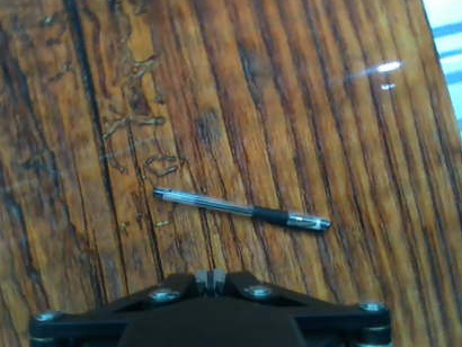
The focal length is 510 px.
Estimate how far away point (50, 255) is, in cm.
42.1
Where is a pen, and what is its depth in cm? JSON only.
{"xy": [290, 219], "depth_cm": 41.7}
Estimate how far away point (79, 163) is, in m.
0.419
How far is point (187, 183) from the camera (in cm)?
42.3
